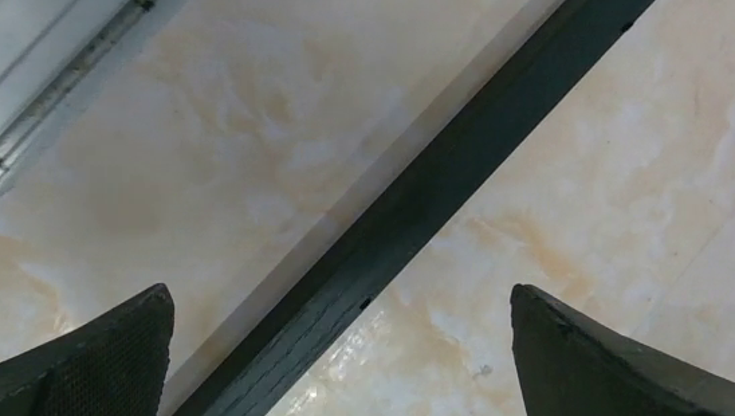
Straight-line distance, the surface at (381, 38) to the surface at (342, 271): 7.3 centimeters.
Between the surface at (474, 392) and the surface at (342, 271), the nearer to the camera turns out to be the surface at (342, 271).
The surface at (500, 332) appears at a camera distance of 21.3 centimeters.
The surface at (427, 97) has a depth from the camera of 18.5 centimeters.
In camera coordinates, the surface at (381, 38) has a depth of 17.7 centimeters.
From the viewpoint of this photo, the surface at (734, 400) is 7.8 centimeters away.
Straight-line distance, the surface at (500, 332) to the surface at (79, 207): 14.8 centimeters.
